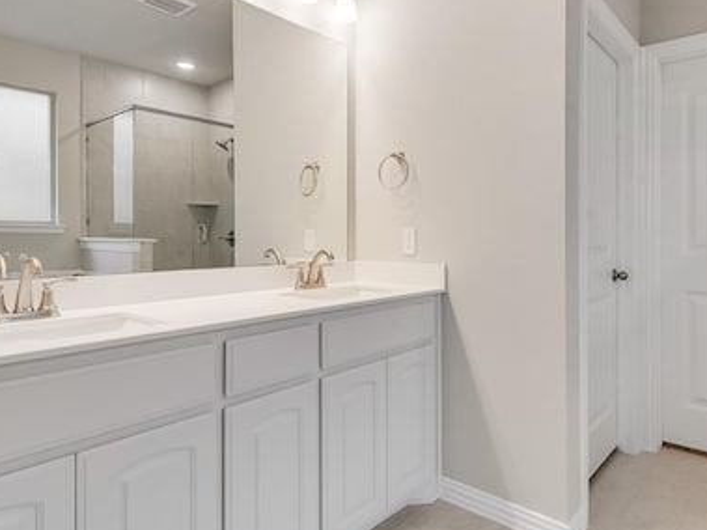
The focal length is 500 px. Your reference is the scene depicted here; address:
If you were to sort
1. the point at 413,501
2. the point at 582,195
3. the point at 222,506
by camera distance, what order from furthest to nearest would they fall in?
1. the point at 413,501
2. the point at 582,195
3. the point at 222,506

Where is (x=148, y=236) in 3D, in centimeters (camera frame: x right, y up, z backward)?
(-67, 10, -183)

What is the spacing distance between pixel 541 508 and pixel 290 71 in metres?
1.99

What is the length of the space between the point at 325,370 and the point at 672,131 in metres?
2.04

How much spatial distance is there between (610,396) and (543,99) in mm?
1505

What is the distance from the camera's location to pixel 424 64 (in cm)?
202

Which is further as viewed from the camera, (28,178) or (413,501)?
(413,501)

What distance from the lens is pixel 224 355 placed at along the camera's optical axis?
1386mm

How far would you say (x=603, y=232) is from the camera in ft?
7.02

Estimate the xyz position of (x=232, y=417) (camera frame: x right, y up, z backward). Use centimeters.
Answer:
(-30, -39, -140)

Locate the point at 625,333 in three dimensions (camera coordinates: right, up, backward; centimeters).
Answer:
(135, -34, -229)

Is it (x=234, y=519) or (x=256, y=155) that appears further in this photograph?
(x=256, y=155)

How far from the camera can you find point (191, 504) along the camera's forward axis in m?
1.33

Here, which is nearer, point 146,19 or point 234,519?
point 234,519

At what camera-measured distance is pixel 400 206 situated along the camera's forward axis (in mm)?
2156

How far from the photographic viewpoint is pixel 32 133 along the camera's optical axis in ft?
5.32

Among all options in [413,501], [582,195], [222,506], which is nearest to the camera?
[222,506]

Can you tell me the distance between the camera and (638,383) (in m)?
2.36

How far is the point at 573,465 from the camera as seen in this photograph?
5.59 ft

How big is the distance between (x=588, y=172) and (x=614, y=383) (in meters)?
1.08

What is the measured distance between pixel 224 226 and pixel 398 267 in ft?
2.35

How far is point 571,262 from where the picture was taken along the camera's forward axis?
1655mm

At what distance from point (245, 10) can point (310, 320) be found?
50.8 inches
